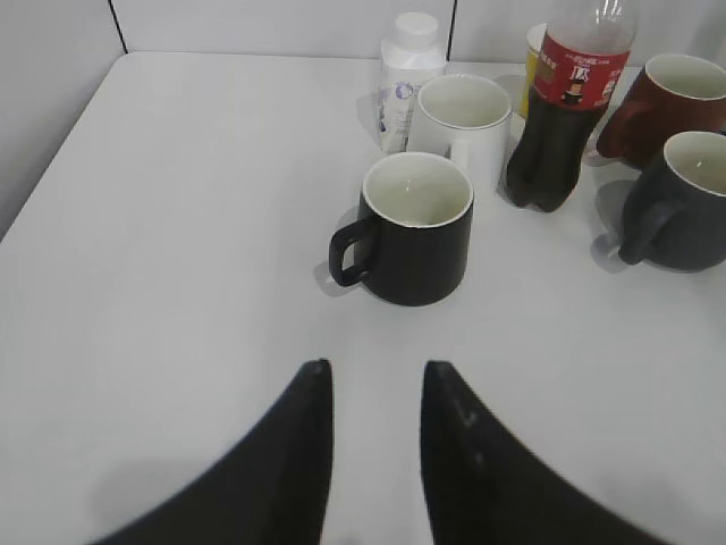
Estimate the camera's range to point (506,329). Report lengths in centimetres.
41.4 centimetres
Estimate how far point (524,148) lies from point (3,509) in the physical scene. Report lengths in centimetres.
44.1 centimetres
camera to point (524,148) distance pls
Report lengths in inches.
18.5 inches
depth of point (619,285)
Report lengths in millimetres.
445 millimetres
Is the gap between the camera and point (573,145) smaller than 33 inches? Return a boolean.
true
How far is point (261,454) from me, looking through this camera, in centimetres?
8.1 centimetres
